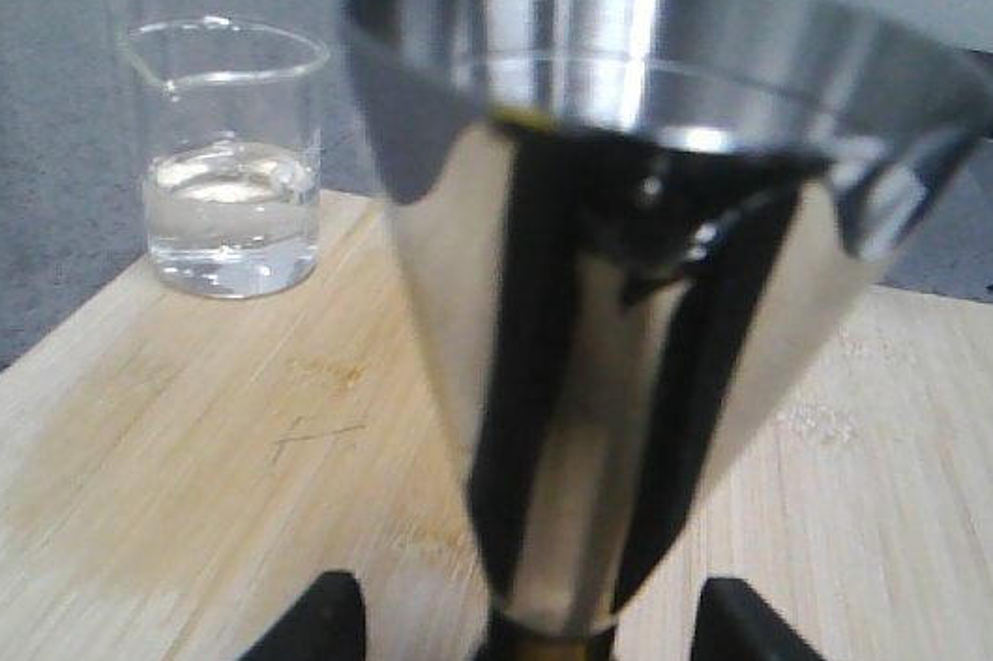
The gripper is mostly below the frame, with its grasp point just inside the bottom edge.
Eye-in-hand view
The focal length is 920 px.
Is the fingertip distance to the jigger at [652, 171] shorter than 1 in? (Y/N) N.
